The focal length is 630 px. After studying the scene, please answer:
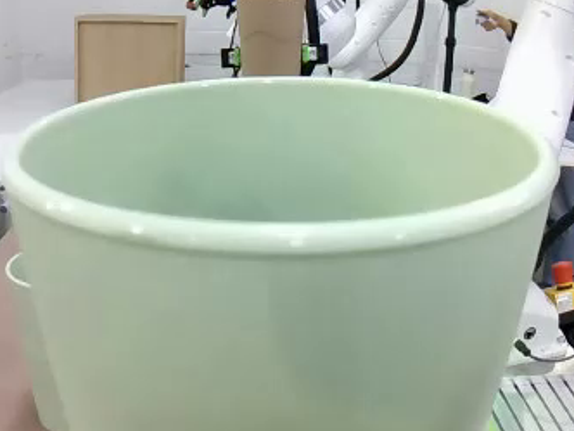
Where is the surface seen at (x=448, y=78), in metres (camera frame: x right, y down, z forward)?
(0.571, -0.472, 2.111)

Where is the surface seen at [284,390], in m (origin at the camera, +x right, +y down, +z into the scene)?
(0.000, 0.019, 0.065)

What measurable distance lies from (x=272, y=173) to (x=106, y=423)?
0.211ft

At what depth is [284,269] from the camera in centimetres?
5.9

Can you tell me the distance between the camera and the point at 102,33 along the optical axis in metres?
2.16

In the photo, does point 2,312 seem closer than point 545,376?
Yes

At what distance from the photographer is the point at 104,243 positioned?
0.200 ft

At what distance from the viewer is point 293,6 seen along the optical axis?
0.75 meters

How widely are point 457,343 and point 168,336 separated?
0.03 meters

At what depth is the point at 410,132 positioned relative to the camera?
115 millimetres

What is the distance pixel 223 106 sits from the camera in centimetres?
11.9

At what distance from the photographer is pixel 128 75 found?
2216 mm

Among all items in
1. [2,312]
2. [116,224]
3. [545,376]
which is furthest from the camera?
[545,376]

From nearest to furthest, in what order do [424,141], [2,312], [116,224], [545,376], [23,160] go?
[116,224], [23,160], [424,141], [2,312], [545,376]

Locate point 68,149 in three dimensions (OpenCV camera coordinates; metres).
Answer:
(-0.035, -0.011, 0.097)

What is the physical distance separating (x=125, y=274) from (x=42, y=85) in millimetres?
3075

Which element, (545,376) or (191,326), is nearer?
(191,326)

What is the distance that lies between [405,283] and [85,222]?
0.03m

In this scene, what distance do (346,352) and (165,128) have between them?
0.07m

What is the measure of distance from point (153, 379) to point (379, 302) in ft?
0.09

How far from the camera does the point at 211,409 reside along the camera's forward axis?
67 mm

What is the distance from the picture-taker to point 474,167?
0.10 m

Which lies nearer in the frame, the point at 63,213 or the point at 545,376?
the point at 63,213
